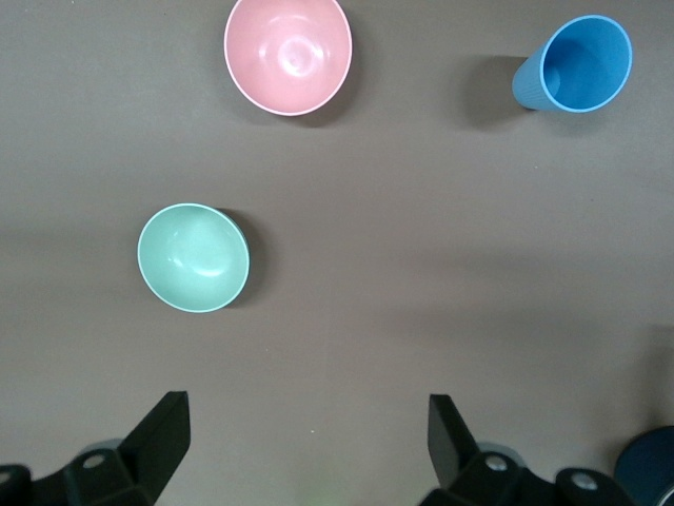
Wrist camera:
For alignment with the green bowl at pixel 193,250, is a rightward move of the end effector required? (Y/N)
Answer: N
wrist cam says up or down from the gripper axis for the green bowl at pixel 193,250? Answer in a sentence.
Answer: As shown by the wrist cam, the gripper reaches the green bowl at pixel 193,250 in aim by moving up.
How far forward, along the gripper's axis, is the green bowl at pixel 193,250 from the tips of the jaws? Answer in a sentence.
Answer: Along the tool axis, the green bowl at pixel 193,250 sits beyond the tool tip by 14.9 in.
